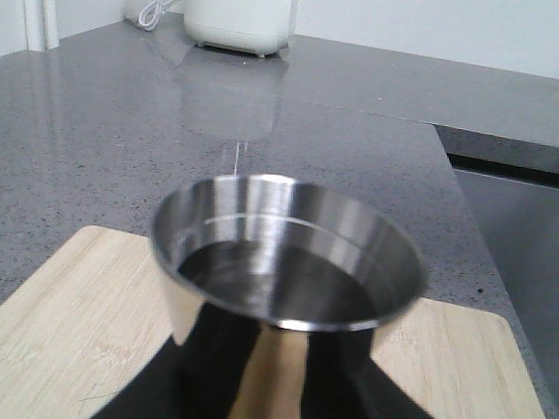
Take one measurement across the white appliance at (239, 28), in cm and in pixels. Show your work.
Real size ≈ 20.1 cm
Opposite edges: (186, 28), (293, 28)
Size in the image = 293 - 186 = 107 px
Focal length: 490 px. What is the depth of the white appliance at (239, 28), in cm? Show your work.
Depth = focal length * real size / size in the image = 490 * 20.1 / 107 = 92.0 cm
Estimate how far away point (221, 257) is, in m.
0.10
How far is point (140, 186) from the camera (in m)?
0.43
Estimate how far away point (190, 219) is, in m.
0.10
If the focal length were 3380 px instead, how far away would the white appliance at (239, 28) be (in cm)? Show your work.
Depth = focal length * real size / size in the image = 3380 * 20.1 / 107 = 634.9 cm
